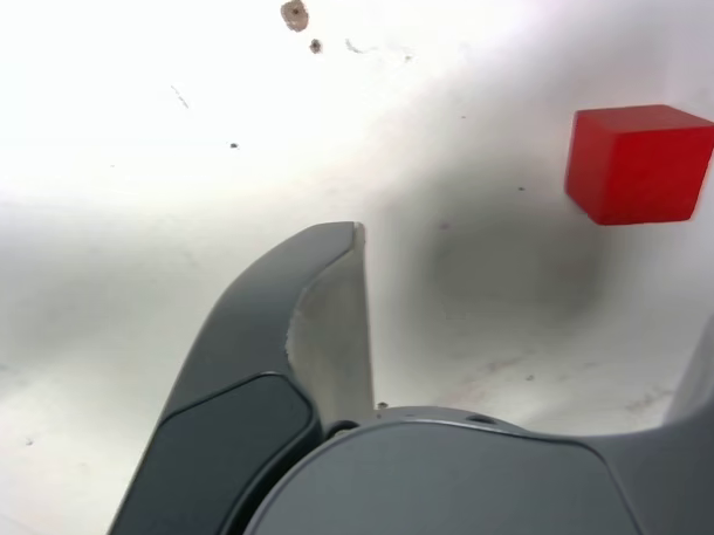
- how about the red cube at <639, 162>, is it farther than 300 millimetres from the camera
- no
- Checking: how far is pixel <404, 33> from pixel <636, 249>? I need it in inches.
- Roughly 6.5 inches.
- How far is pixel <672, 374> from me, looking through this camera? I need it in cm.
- The depth is 29.0 centimetres.
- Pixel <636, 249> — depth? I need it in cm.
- It's 24.4 centimetres away.
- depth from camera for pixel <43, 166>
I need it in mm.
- That's 227 millimetres.
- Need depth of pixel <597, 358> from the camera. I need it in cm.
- Close to 28.4 centimetres.
